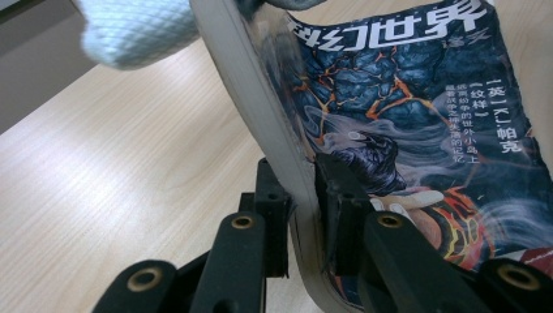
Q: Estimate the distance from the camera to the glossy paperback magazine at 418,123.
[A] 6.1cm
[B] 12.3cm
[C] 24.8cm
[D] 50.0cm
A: [B]
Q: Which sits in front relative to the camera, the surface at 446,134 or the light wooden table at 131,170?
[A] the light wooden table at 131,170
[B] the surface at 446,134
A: [B]
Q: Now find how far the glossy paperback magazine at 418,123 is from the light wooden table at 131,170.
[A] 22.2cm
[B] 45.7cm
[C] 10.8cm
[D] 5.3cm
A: [A]
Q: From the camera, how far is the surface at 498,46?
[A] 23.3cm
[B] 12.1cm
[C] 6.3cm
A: [B]
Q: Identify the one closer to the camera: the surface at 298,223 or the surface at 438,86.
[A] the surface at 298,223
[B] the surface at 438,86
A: [A]
